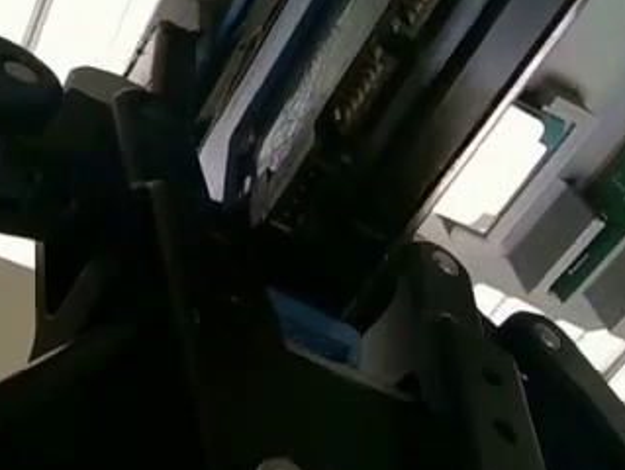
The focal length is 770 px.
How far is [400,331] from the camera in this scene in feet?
0.352

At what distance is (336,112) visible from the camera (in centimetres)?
9.7

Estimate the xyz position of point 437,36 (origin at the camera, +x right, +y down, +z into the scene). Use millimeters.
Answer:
(15, -24, 91)

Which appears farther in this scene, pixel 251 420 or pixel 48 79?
pixel 48 79

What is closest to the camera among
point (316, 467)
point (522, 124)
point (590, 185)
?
point (316, 467)

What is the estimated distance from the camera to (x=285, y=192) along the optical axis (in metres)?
0.098

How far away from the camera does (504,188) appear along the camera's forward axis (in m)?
0.257

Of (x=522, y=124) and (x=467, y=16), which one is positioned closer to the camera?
(x=467, y=16)

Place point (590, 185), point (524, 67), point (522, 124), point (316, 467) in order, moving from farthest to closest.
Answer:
point (590, 185) > point (522, 124) > point (524, 67) > point (316, 467)

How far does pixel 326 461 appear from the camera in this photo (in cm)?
7.6

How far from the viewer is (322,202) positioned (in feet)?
0.328

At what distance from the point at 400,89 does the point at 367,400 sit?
0.037m

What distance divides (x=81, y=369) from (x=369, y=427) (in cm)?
3.1

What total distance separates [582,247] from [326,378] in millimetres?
196

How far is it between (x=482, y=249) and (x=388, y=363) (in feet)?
0.604

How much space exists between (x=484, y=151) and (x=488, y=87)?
0.160 meters

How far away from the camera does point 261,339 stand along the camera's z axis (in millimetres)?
81

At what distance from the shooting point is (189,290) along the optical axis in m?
0.081

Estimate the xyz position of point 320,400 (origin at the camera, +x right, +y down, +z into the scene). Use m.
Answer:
(0.001, 0.017, 0.083)

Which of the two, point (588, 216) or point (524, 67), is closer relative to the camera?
point (524, 67)

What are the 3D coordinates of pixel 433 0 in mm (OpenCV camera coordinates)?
(14, -28, 90)

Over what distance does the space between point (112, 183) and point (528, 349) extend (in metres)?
0.062

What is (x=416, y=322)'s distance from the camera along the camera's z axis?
4.14 inches
